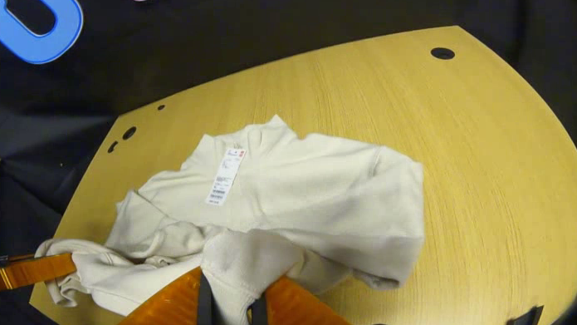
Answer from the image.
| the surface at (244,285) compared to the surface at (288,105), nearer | surface at (244,285) |
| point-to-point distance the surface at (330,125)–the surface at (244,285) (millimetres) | 394 |
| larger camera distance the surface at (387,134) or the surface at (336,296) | surface at (387,134) |
